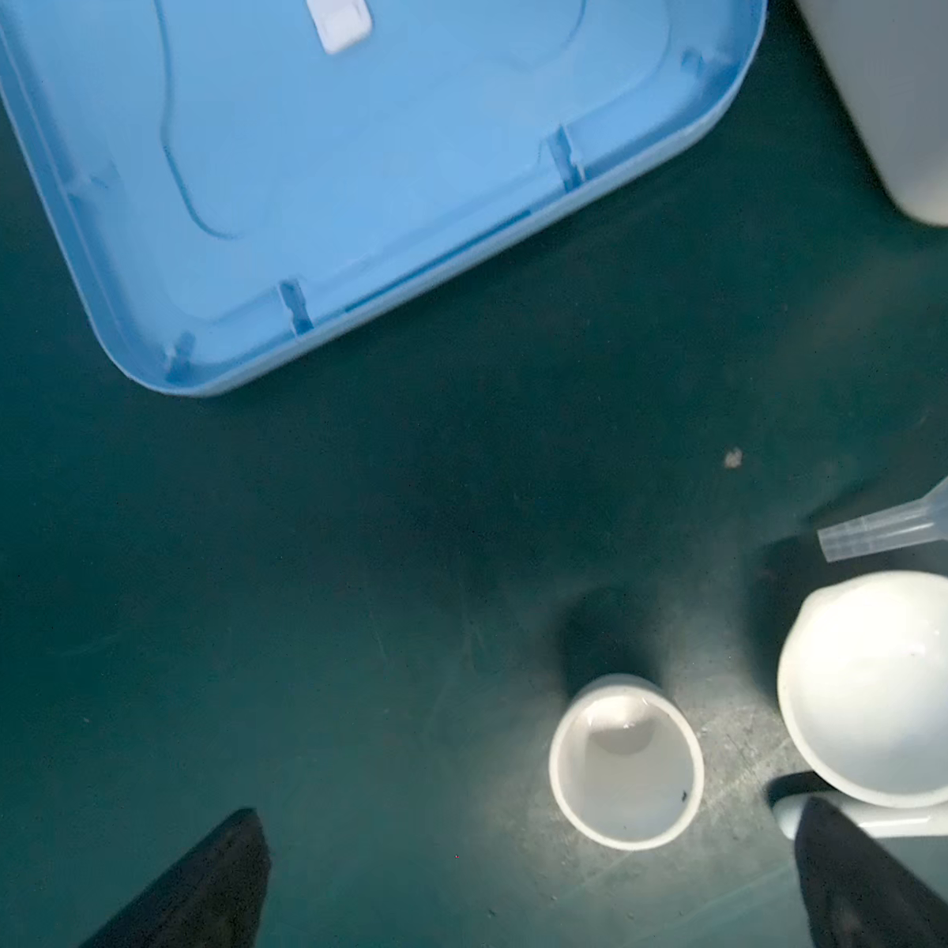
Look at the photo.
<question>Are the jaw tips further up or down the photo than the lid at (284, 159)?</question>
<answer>down</answer>
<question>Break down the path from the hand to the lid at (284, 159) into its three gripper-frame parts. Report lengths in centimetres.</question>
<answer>8.3 centimetres left, 10.7 centimetres up and 16.2 centimetres forward</answer>
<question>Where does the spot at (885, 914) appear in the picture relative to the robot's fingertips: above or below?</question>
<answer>below</answer>
